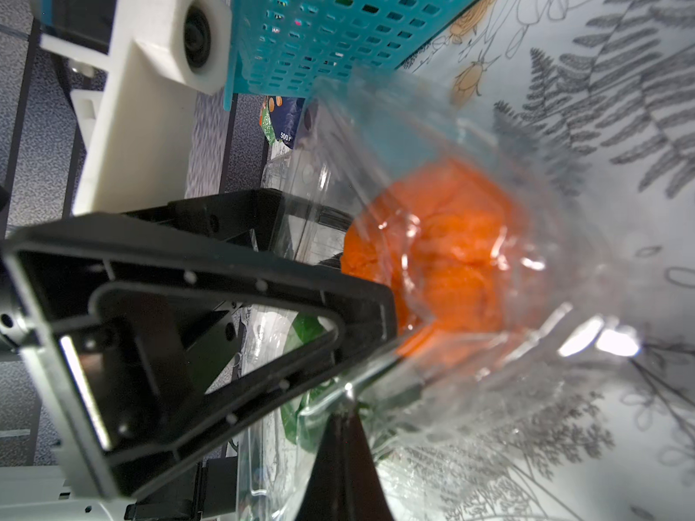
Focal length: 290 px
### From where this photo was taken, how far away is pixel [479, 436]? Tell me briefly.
The photo places pixel [479, 436] at a depth of 11.1 cm.

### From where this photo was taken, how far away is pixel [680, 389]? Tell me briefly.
The photo places pixel [680, 389] at a depth of 6.9 cm.

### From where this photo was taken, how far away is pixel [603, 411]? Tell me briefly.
The photo places pixel [603, 411] at a depth of 8.1 cm.

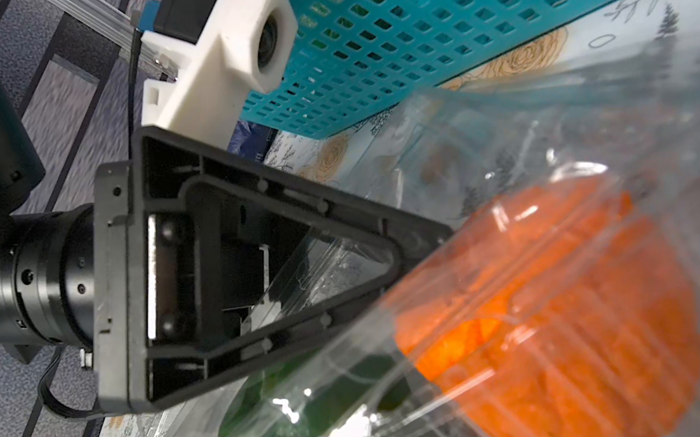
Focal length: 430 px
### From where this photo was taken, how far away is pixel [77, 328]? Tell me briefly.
The photo places pixel [77, 328] at a depth of 14.3 cm.

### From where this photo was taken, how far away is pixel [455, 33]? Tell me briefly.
The photo places pixel [455, 33] at a depth of 21.8 cm.

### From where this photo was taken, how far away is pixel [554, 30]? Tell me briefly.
The photo places pixel [554, 30] at a depth of 22.1 cm.

